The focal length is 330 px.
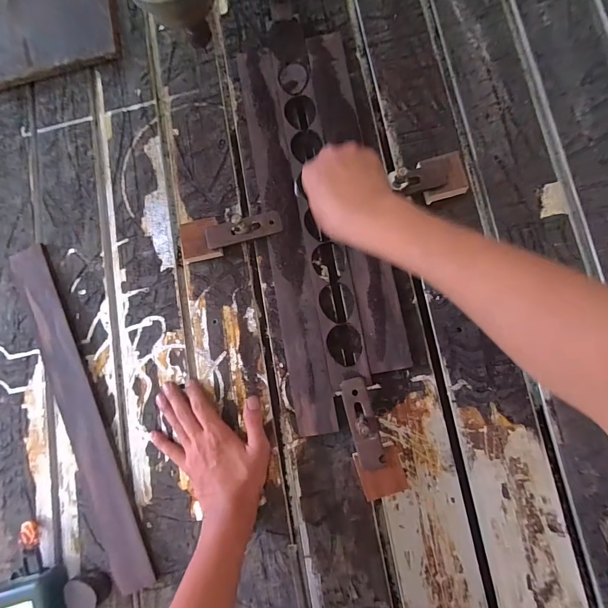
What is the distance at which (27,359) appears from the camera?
45.7cm

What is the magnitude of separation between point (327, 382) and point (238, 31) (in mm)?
512

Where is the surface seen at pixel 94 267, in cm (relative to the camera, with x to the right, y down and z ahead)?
(-29.2, -5.1, 46.5)

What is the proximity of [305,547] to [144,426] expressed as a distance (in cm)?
24.3

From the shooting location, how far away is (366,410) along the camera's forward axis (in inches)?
15.01

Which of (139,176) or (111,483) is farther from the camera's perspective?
(139,176)

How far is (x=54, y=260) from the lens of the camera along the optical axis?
46.9cm

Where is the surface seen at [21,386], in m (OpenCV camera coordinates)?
(-0.387, 0.113, 0.458)

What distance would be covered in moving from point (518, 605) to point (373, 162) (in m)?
0.487

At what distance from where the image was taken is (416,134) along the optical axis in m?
0.436

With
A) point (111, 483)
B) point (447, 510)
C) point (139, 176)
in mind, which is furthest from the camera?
point (139, 176)

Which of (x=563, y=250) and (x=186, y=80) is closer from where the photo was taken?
(x=563, y=250)

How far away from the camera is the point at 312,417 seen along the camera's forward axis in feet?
1.297

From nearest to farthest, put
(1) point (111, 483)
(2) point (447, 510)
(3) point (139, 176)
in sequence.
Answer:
(2) point (447, 510), (1) point (111, 483), (3) point (139, 176)

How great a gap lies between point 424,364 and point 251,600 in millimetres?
338

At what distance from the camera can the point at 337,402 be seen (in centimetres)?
39.5

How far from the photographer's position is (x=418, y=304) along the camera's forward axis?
41.1 centimetres

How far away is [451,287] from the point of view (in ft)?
0.878

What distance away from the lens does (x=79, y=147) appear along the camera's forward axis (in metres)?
0.492

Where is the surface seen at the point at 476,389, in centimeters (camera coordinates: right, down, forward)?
(20.0, 10.0, 38.8)

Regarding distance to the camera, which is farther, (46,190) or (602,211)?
(46,190)

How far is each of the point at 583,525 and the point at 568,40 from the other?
1.908 feet

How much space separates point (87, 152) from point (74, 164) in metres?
0.026
